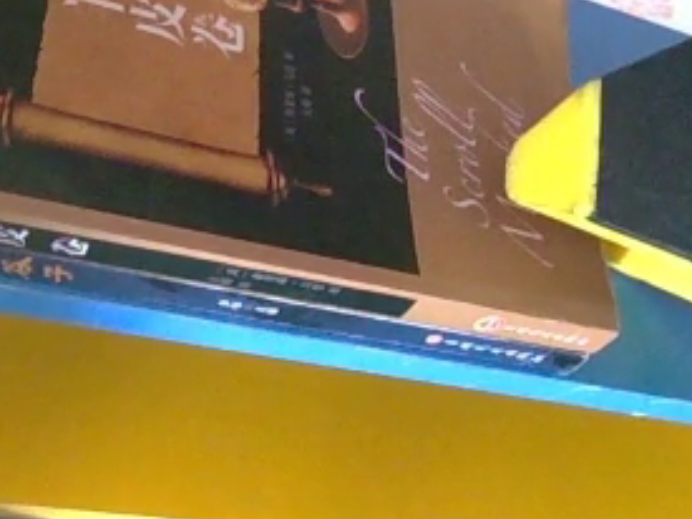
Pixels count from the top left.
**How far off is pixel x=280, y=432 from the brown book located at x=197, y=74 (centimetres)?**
Just about 18.2 cm.

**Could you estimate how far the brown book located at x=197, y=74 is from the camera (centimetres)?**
Roughly 25.9 cm.

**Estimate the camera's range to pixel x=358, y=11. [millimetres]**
Maybe 298 mm.

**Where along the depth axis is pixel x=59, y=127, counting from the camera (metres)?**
Depth: 0.232 m.

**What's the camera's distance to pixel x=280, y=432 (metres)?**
Approximately 0.398 m.

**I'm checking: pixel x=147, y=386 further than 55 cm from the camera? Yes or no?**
No.

